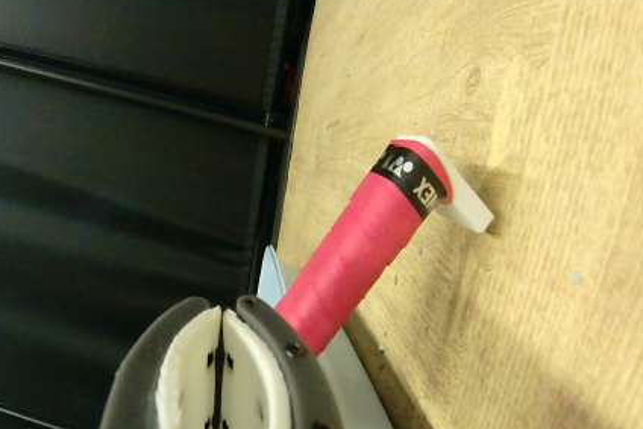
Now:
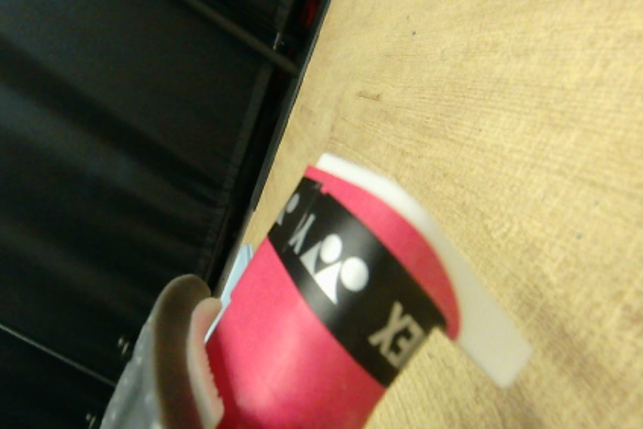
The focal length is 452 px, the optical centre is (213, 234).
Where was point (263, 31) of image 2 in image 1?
[255, 116]
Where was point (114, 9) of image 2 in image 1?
[139, 119]
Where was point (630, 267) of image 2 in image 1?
[431, 123]
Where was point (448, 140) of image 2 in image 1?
[370, 120]
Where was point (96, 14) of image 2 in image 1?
[126, 125]
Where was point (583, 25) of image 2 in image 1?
[408, 33]
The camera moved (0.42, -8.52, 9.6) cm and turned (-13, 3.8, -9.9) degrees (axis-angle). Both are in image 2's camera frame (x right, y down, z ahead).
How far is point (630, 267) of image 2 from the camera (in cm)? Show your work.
In image 1: (431, 123)
Lens distortion: small
Corrected for the turn = (431, 123) rotated by (13, -3.8, 9.9) degrees = (435, 52)
Shift in y = 52 − 267 = -215 px
Pixels from centre = 52 − 234 = -182 px
Depth = (focal length × move down − pixels from centre × move ahead) ÷ shift = (452 × (-8.52) − (-182) × 9.6) ÷ (-215) = (-3851.04 − (-1747.2)) ÷ (-215) = -2103.84 ÷ (-215) = 9.8 cm
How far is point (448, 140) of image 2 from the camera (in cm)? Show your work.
In image 1: (370, 120)
Lens distortion: small
Corrected for the turn = (370, 120) rotated by (13, -3.8, 9.9) degrees = (375, 36)
Shift in y = 36 − 140 = -104 px
Pixels from centre = 36 − 234 = -198 px
Depth = (focal length × move down − pixels from centre × move ahead) ÷ shift = (452 × (-8.52) − (-198) × 9.6) ÷ (-104) = (-3851.04 − (-1900.8)) ÷ (-104) = -1950.24 ÷ (-104) = 18.8 cm
